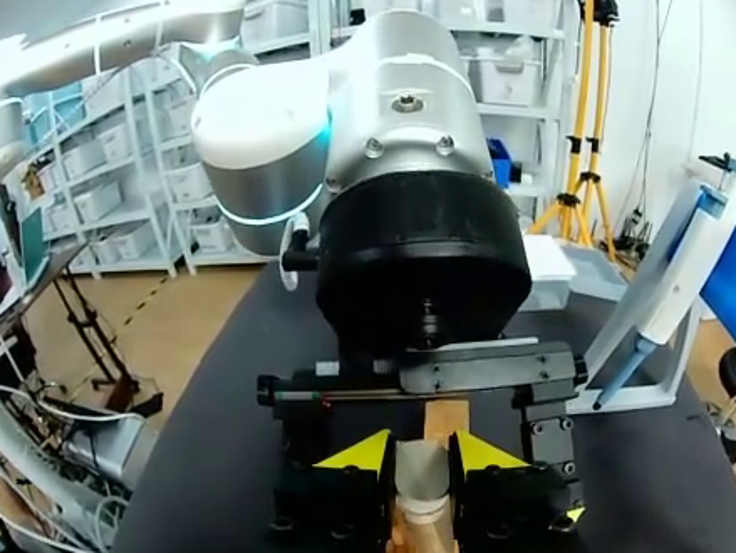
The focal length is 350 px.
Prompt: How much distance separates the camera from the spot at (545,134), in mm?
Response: 1813 mm.

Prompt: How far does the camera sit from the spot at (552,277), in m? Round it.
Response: 0.45 m.

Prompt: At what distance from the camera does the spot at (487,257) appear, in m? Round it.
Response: 0.08 m.

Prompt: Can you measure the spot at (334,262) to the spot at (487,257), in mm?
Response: 40 mm.

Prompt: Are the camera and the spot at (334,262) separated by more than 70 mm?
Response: Yes.

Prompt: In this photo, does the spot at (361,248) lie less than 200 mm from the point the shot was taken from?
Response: Yes.

